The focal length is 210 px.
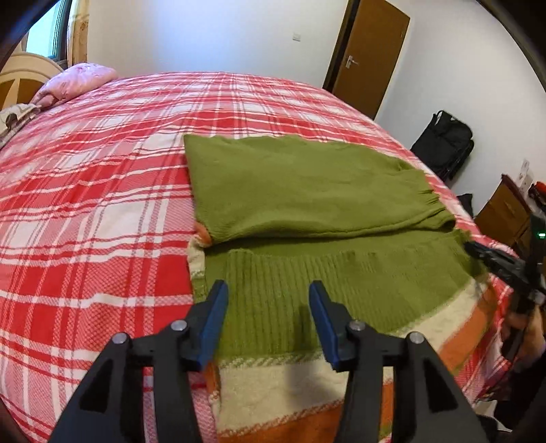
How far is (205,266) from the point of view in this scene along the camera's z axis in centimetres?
15.7

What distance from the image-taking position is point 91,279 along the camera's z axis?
127 millimetres

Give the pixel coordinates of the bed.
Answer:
[85, 211]

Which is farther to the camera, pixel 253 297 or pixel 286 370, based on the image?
pixel 253 297

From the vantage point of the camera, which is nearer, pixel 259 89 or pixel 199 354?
pixel 199 354

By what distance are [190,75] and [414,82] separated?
7.828 ft

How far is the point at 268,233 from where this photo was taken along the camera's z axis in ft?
0.58

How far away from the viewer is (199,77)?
0.65 m

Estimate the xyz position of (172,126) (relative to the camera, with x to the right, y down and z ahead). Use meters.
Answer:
(-0.167, -0.188, 0.310)

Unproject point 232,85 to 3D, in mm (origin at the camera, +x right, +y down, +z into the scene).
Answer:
(-113, -498, 579)

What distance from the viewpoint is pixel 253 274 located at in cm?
14.5

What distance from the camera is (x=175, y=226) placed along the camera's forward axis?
0.18m

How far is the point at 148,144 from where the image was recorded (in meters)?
0.27

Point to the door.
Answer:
(369, 58)

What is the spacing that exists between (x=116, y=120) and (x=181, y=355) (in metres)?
0.48

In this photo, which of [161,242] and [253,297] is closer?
[253,297]

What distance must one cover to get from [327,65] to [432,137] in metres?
1.33

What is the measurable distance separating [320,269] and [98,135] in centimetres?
44.1

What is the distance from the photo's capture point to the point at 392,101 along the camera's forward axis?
186.5 cm
